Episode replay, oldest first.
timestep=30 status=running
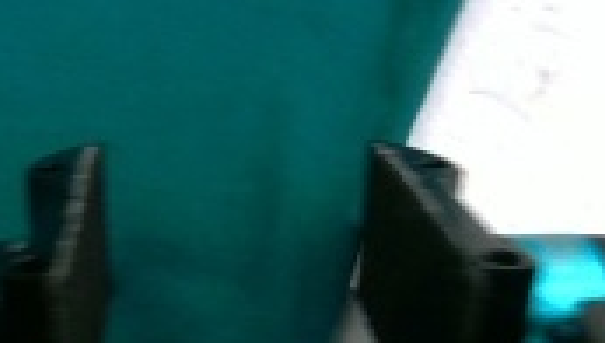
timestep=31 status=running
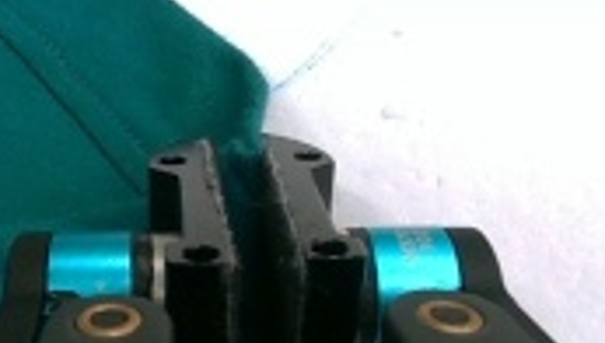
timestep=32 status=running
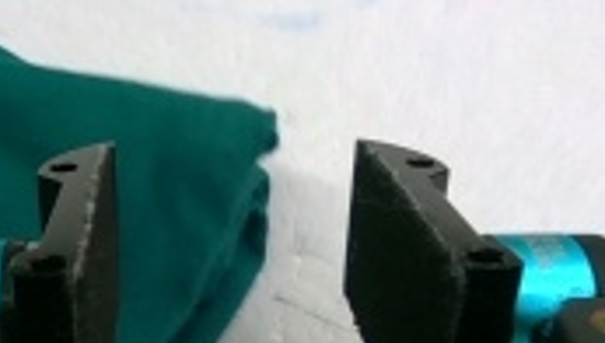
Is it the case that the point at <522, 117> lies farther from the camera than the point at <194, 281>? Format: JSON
{"estimate": true}
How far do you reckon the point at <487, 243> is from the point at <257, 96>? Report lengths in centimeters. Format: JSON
{"estimate_cm": 9.5}
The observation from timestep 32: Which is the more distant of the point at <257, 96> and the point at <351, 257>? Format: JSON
{"estimate": "point at <257, 96>"}
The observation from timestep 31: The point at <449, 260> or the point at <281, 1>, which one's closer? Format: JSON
{"estimate": "point at <449, 260>"}
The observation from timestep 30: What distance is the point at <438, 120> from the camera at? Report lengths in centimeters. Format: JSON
{"estimate_cm": 13.1}
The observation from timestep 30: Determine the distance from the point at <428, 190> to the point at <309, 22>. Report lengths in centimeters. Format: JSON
{"estimate_cm": 5.3}
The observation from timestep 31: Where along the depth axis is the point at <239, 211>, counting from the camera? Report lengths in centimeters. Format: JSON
{"estimate_cm": 10.7}
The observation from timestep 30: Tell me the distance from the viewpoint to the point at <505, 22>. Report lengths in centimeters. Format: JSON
{"estimate_cm": 14.5}
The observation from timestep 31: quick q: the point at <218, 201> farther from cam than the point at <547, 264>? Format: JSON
{"estimate": false}
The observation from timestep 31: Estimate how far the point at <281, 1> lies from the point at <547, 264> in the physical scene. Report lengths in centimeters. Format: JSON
{"estimate_cm": 6.2}
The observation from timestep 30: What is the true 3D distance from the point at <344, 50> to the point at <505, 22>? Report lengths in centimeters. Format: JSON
{"estimate_cm": 3.6}
